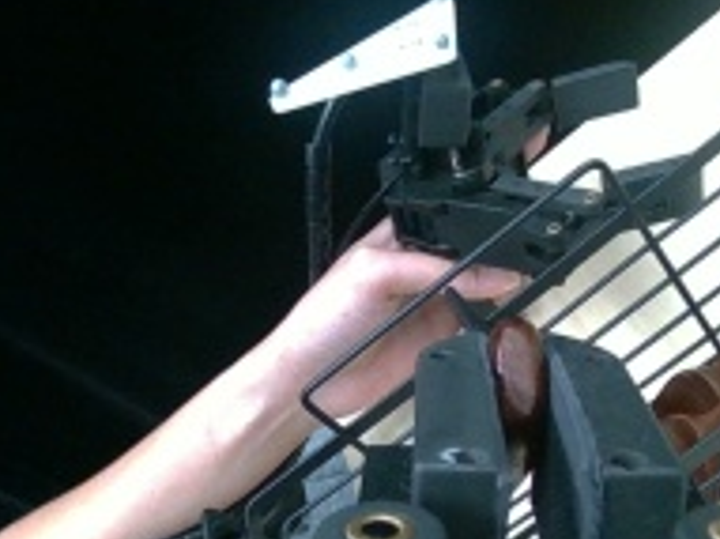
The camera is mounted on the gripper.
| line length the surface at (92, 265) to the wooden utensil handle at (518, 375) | 119.4cm. |
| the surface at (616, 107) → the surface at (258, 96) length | 78.6cm. |
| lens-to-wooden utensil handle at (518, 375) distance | 10.3cm. |
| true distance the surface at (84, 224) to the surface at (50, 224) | 4.4cm. |
